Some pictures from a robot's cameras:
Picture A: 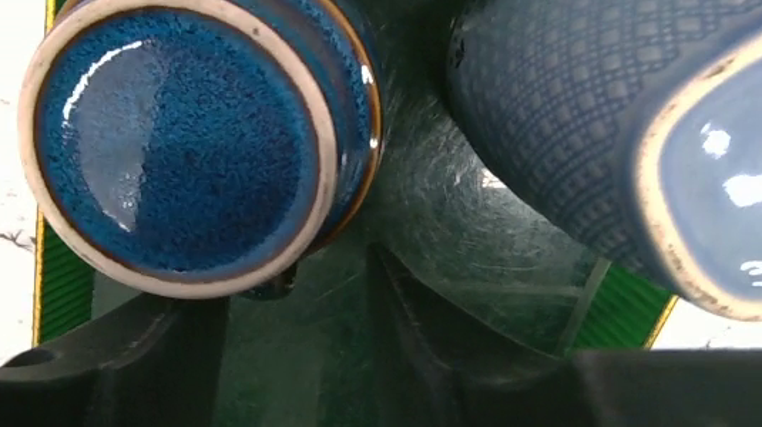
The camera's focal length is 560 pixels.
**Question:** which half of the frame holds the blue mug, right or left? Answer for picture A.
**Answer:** Left.

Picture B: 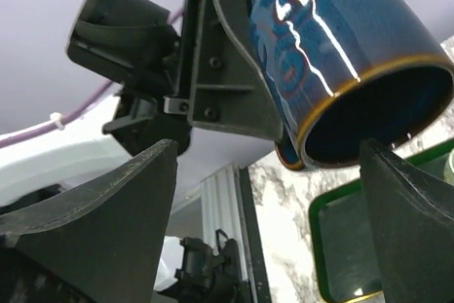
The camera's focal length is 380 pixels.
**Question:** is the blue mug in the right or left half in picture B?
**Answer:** Right.

